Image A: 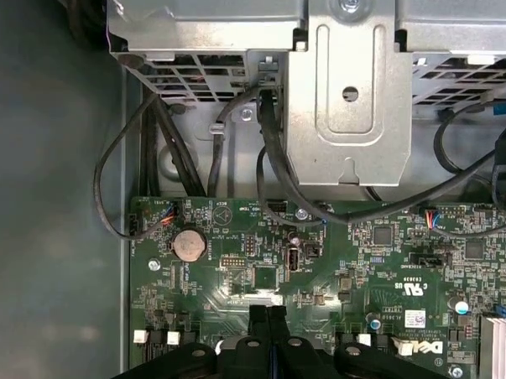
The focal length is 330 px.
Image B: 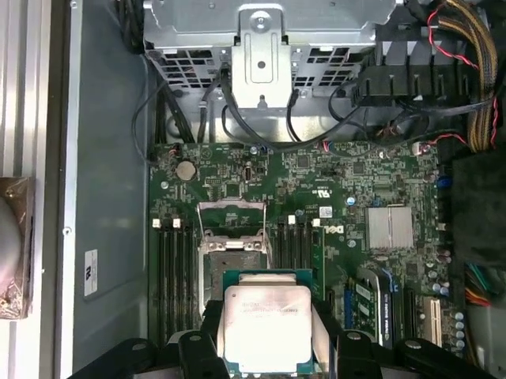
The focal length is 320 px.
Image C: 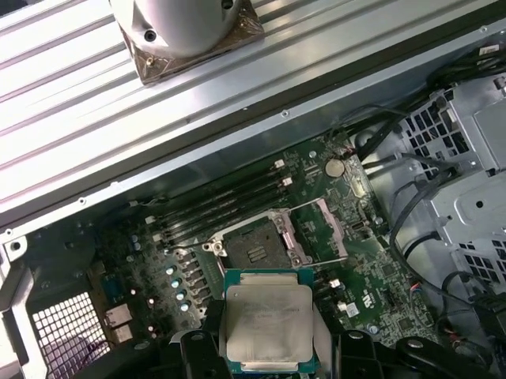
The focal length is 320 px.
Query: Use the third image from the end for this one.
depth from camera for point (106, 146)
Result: 0.185 m.
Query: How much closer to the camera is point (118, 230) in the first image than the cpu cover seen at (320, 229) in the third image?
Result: 0.135 m.
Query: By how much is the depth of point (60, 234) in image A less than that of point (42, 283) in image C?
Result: 0.084 m.
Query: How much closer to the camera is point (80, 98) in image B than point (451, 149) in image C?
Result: 0.101 m.
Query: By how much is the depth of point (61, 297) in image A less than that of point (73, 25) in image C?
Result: 0.241 m.
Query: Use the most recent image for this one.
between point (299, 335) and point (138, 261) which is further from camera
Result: Point (138, 261).
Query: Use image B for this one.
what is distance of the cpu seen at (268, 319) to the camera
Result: 0.151 m.
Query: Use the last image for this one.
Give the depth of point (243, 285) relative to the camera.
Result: 0.156 m.
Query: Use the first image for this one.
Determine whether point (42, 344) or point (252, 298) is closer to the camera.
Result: Point (42, 344).
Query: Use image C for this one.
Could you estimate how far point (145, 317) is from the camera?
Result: 0.332 m.
